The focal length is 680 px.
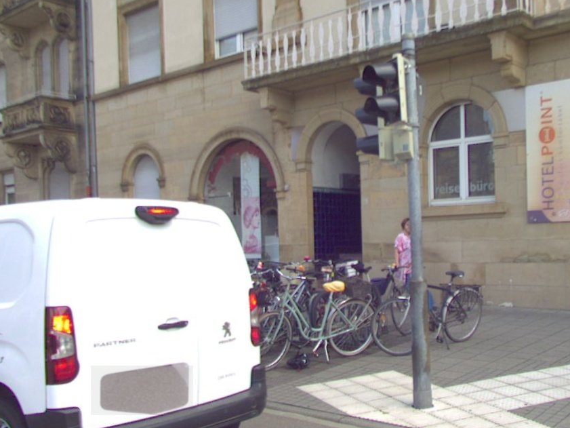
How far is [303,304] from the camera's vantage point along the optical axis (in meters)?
4.38

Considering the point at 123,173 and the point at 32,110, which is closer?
the point at 123,173

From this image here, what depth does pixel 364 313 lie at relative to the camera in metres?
8.19

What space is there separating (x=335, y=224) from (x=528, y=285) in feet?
16.5

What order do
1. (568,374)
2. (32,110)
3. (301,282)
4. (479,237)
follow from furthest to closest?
(32,110) → (479,237) → (568,374) → (301,282)

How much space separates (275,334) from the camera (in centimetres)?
405

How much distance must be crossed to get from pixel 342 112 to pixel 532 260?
187 inches

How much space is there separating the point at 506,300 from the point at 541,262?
88cm

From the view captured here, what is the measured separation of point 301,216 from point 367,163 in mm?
1986

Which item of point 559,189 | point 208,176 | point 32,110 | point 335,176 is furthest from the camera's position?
point 32,110

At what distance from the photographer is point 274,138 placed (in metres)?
15.0

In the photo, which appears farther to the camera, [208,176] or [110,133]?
[110,133]

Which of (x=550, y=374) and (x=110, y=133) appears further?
(x=110, y=133)

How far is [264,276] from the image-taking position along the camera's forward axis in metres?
4.11

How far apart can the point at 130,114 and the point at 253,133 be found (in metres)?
4.72

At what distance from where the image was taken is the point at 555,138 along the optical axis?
10952mm

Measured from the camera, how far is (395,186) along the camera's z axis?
12.9 metres

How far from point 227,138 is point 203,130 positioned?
83 cm

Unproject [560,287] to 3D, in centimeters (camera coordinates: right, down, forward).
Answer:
(446, 116, 1085)

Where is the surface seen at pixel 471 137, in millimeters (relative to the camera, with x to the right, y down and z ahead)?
(3324, -1309, 12117)

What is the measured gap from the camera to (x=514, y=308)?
11.1 metres

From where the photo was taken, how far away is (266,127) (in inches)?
598

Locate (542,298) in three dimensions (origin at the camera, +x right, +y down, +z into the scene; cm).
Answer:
(425, 136, 1105)
